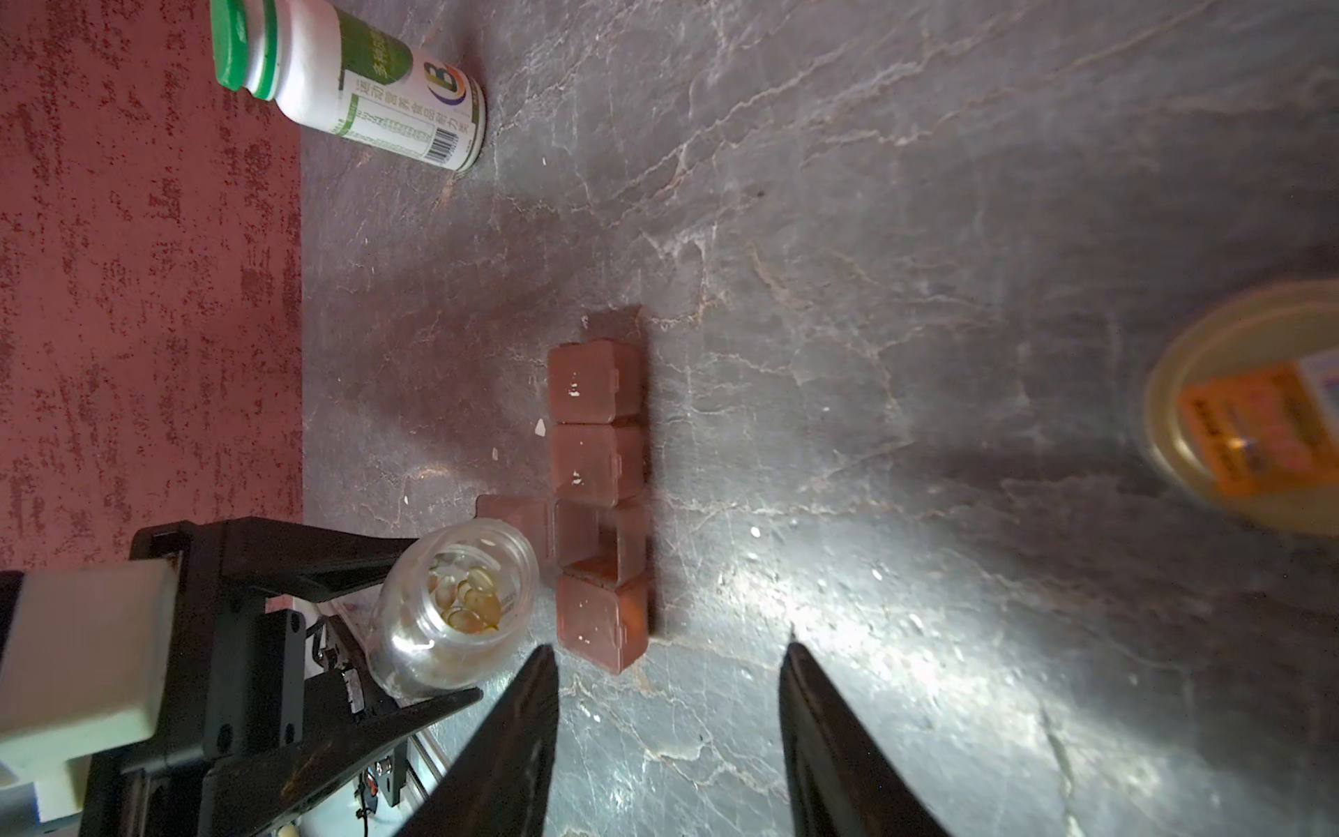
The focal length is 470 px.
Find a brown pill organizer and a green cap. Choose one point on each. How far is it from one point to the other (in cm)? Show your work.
Brown pill organizer: pixel (598, 464), depth ≈ 17.3 cm
Green cap: pixel (231, 44), depth ≈ 18.7 cm
Difference across the image ≈ 21.5 cm
Depth difference = 18.7 - 17.3 = 1.4 cm
Total distance = √(difference across the image² + depth difference²) = √(21.5² + 1.4²) = 21.5 cm
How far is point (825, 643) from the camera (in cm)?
14.1
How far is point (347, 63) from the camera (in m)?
0.21
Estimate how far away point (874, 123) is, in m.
0.13
